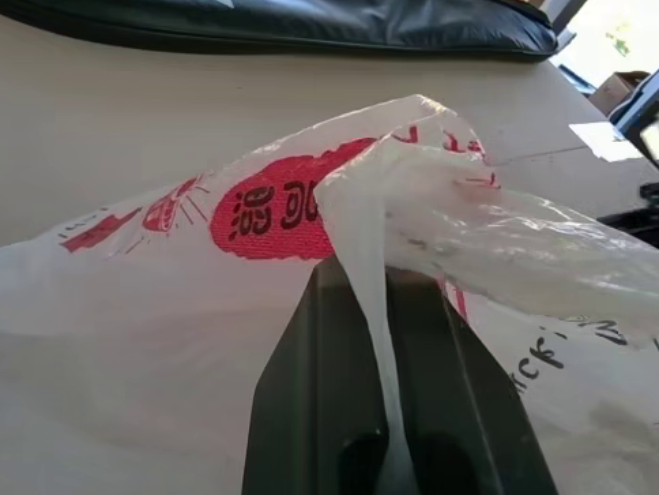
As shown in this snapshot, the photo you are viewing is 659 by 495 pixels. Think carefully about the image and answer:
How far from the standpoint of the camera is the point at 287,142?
0.421ft

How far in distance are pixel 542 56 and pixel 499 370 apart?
0.738 metres

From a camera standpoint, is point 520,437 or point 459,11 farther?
point 459,11

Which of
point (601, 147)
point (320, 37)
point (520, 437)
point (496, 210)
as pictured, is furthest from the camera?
point (601, 147)

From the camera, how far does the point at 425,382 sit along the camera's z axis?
0.065 m

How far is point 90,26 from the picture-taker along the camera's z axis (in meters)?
0.353

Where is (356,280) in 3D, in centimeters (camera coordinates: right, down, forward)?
(0.4, 0.4, 7.4)

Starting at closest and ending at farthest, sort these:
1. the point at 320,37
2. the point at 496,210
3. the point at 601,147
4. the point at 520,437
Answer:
the point at 520,437 < the point at 496,210 < the point at 320,37 < the point at 601,147

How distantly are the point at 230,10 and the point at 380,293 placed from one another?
40.2cm

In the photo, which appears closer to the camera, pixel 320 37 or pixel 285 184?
pixel 285 184

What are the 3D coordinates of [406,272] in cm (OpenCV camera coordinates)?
(1.1, 0.4, 8.0)

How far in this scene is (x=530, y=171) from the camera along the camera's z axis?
520 mm

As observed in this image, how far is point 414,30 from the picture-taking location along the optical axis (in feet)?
1.773

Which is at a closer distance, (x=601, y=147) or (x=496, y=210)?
(x=496, y=210)

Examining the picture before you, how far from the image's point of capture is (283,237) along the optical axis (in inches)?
4.74

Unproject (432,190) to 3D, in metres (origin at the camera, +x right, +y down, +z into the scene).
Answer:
(0.017, -0.009, 0.088)

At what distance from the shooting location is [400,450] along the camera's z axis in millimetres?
63

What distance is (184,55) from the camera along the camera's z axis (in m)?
0.395

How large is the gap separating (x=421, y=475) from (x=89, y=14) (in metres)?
0.382

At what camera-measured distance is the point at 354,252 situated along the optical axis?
7.7 cm
